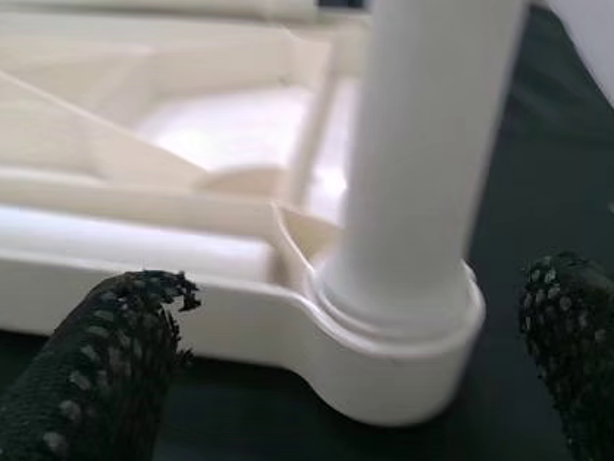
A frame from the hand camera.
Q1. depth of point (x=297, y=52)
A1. Around 42.1 cm.

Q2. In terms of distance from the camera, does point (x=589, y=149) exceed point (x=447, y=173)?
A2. Yes.

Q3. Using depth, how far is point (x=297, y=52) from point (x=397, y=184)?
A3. Around 29.2 cm.

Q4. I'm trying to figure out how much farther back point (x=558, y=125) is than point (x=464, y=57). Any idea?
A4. Around 28.2 cm.

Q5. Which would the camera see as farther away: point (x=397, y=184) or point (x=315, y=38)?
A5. Point (x=315, y=38).

